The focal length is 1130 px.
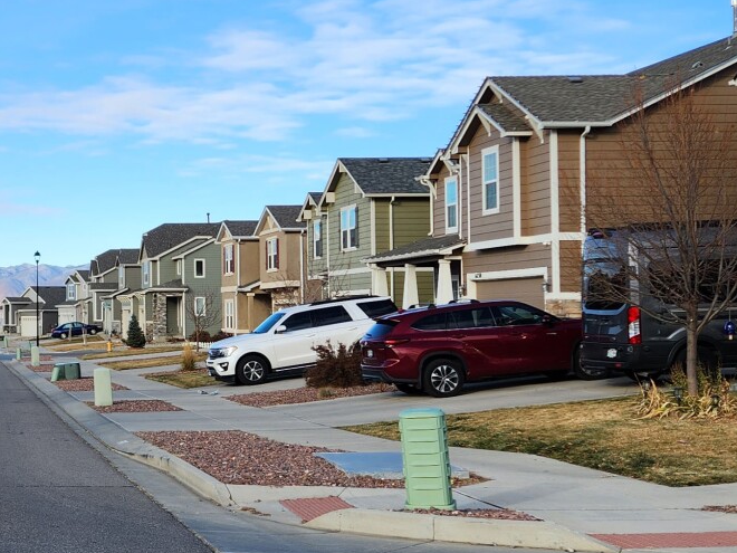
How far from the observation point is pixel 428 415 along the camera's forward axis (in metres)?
9.93

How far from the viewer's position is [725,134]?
19.4m

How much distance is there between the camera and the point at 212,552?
8802 millimetres

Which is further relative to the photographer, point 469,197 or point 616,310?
point 469,197

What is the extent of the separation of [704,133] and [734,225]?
58.9 inches

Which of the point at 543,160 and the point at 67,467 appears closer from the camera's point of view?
the point at 67,467

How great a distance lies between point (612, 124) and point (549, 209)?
2.32 meters

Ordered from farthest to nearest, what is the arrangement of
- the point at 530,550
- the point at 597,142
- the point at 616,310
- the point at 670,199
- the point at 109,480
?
the point at 597,142
the point at 616,310
the point at 670,199
the point at 109,480
the point at 530,550

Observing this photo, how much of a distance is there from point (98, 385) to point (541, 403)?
9.26 meters

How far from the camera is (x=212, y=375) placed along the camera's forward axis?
92.0ft

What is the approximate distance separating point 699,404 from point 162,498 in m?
7.63

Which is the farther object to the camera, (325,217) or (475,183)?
(325,217)

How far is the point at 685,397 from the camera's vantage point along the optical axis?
15664 mm

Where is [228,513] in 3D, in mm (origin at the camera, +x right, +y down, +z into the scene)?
(-1355, 2288, 10896)

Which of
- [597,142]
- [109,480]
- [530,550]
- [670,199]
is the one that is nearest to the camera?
[530,550]

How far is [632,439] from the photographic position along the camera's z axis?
14272 mm

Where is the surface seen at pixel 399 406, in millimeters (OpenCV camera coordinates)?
(556, 2347, 20428)

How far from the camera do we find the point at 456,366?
21.4 metres

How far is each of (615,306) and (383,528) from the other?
10.3m

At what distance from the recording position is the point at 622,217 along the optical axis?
16680 mm

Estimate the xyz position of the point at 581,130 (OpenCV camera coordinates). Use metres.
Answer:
(4.71, -3.24, 24.90)

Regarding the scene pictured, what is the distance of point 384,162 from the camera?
43157 mm

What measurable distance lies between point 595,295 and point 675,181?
3475 millimetres
